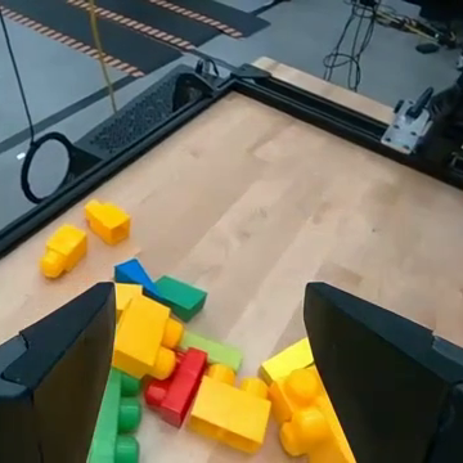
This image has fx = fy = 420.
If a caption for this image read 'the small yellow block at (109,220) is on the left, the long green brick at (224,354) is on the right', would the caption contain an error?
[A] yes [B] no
[B] no

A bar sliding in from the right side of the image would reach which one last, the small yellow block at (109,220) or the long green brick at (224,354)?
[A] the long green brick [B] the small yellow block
[B] the small yellow block

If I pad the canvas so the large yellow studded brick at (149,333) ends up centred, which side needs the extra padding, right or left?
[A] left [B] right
[A] left

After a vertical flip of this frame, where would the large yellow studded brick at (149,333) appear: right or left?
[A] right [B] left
[B] left

